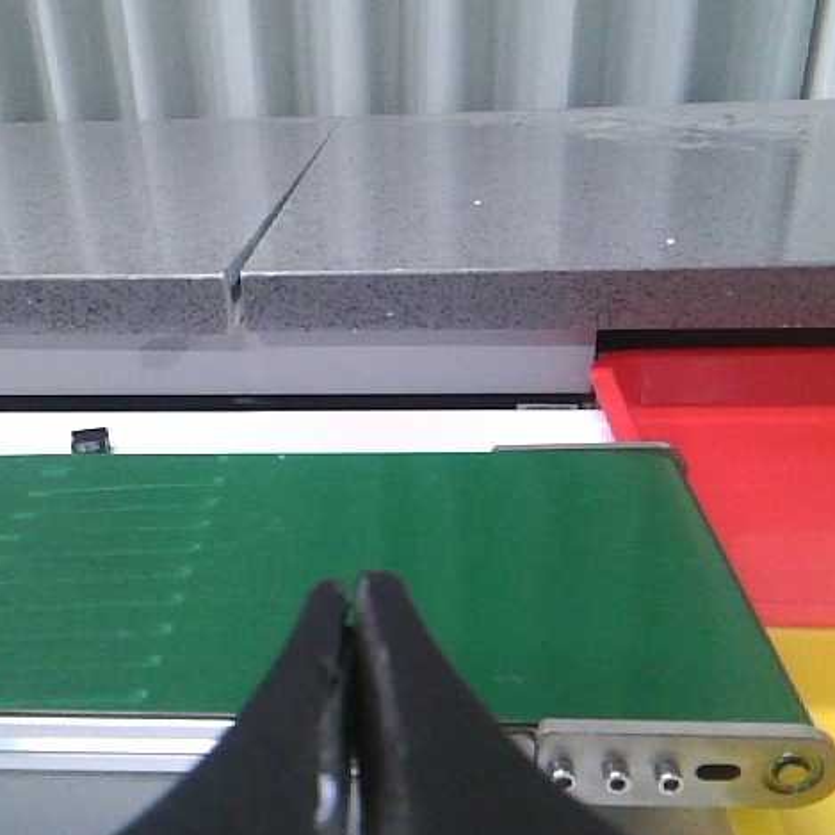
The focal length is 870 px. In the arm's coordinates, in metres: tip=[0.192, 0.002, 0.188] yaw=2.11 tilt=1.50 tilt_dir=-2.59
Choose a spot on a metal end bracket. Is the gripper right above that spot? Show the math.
Metal end bracket: pixel (677, 764)
Where the gripper would land: below the picture
Offset right in the picture ≈ 0.073 m
Offset up in the picture ≈ 0.083 m
Picture right, in the arm's axes = (cos(yaw), sin(yaw)) = (cos(2.11), sin(2.11)) = (-0.513, 0.858)
Picture up, in the arm's axes = (-sin(yaw), cos(yaw)) = (-0.858, -0.513)
Move = offset right * picture right + offset up * picture up = 0.073 * (-0.513, 0.858) + 0.083 * (-0.858, -0.513) = (-0.109, 0.020) m
New position = tip + move = (0.192, 0.002) + (-0.109, 0.020) = (0.083, 0.022) m
Length of the move = sqrt((-0.109)^2 + 0.020^2) = 0.111 m
Lined up (within 0.02 m)? 0.111 >= 0.02, so no
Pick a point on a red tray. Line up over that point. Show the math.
Red tray: pixel (784, 483)
Where the gripper would land: below the picture
Offset right in the picture ≈ 0.207 m
Offset up in the picture ≈ 0.317 m
Picture right, in the arm's axes = (cos(yaw), sin(yaw)) = (cos(2.11), sin(2.11)) = (-0.513, 0.858)
Picture up, in the arm's axes = (-sin(yaw), cos(yaw)) = (-0.858, -0.513)
Move = offset right * picture right + offset up * picture up = 0.207 * (-0.513, 0.858) + 0.317 * (-0.858, -0.513) = (-0.378, 0.015) m
New position = tip + move = (0.192, 0.002) + (-0.378, 0.015) = (-0.186, 0.017) m
Length of the move = sqrt((-0.378)^2 + 0.015^2) = 0.378 m
Already lined up (within 0.02 m)? 0.378 >= 0.02, so no
